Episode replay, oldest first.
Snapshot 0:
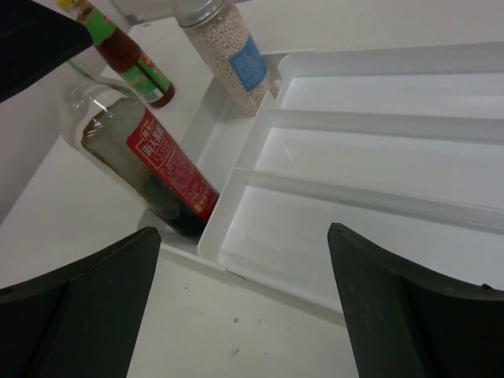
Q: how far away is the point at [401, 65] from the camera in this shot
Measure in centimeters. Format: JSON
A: {"answer_cm": 32.7}
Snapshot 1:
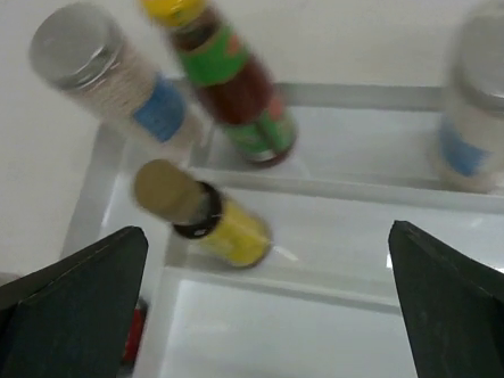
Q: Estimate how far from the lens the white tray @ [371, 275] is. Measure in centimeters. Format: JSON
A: {"answer_cm": 33.1}
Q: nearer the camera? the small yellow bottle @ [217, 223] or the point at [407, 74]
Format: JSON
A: {"answer": "small yellow bottle @ [217, 223]"}
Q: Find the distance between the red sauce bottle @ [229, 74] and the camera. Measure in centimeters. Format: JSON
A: {"answer_cm": 26.2}
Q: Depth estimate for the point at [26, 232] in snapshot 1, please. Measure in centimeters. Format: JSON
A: {"answer_cm": 44.3}
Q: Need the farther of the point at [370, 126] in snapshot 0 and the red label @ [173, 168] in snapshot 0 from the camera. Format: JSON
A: {"answer": "point at [370, 126] in snapshot 0"}
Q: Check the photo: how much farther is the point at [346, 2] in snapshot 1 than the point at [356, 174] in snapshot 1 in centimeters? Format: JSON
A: {"answer_cm": 5.5}
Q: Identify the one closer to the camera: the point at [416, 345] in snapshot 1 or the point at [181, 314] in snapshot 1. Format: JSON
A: {"answer": "point at [416, 345] in snapshot 1"}
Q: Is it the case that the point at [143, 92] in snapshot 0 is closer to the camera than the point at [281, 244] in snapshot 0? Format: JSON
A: {"answer": false}
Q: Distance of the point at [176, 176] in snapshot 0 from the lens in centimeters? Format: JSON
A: {"answer_cm": 27.5}
